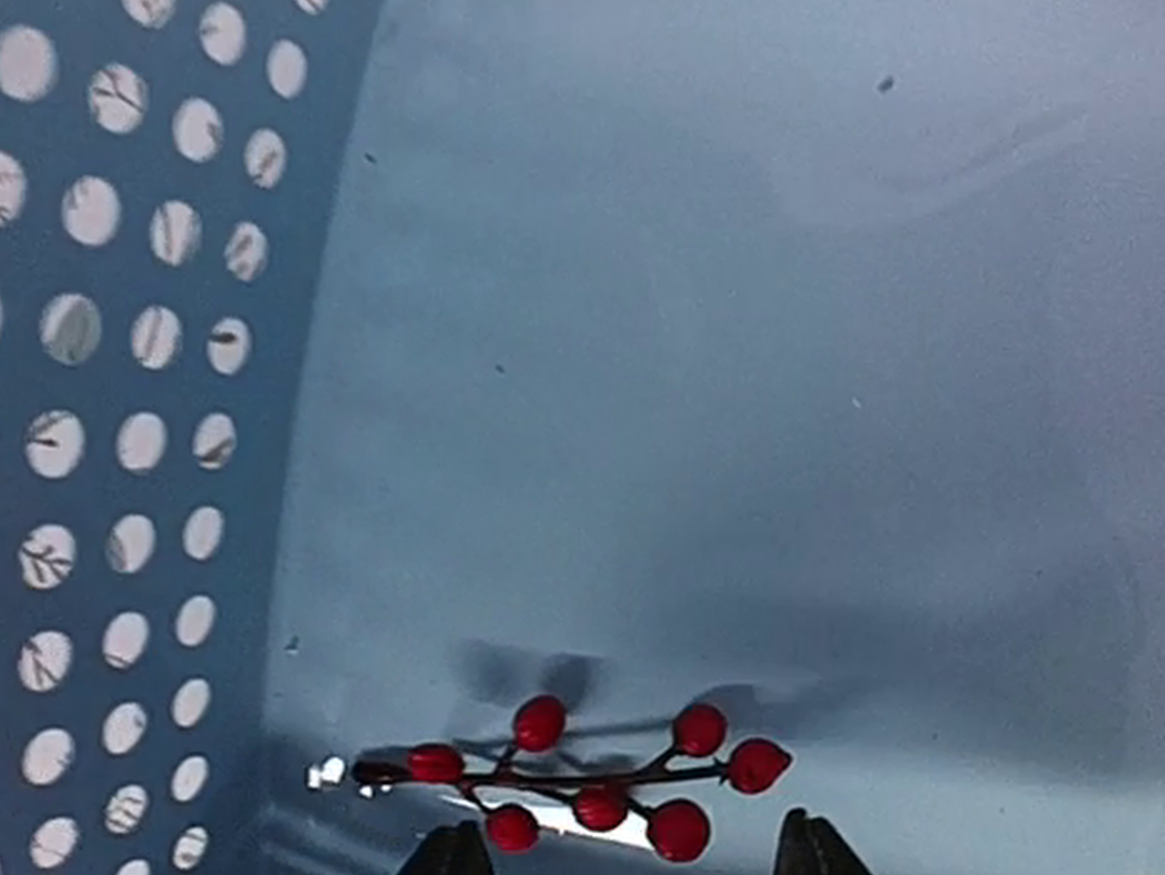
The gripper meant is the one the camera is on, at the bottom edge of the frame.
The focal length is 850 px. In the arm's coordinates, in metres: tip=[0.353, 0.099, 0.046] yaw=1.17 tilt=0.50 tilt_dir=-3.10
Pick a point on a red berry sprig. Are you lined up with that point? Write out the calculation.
Red berry sprig: at (593, 781)
Spot straight below the gripper: (674, 761)
Error right in the picture ~ -0.013 m
Error up in the picture ~ -0.005 m
Picture right, in the arm's axes = (cos(yaw), sin(yaw)) = (cos(1.17), sin(1.17)) = (0.390, 0.921)
Picture up, in the arm's axes = (-sin(yaw), cos(yaw)) = (-0.921, 0.390)
Move = error right * picture right + error up * picture up = -0.013 * (0.390, 0.921) + (-0.005) * (-0.921, 0.390) = (0.000, -0.014) m
Goal = tip + move = (0.353, 0.099) + (0.000, -0.014) = (0.353, 0.085) m
Distance to move = sqrt(0.000**2 + (-0.014)**2) = 0.014 m
Lined up (within 0.02 m)? 0.014 < 0.02, so yes
